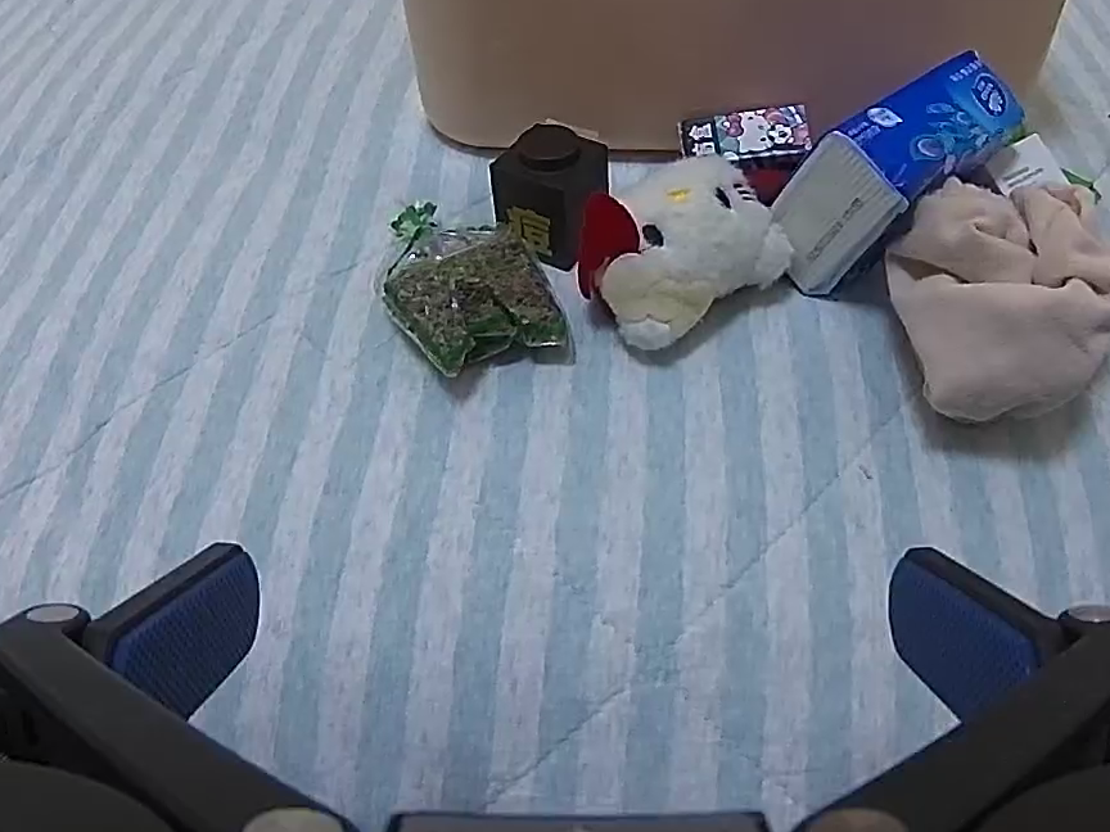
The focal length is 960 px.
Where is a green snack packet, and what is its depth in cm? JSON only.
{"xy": [474, 299], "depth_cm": 30.4}
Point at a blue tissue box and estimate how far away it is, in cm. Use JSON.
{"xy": [898, 177], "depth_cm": 28.5}
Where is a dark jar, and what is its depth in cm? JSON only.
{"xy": [551, 177], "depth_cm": 33.3}
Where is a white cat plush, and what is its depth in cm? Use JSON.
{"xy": [686, 248], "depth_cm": 30.2}
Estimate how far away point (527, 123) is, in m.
0.384
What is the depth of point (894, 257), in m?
0.311
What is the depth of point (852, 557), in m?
0.267
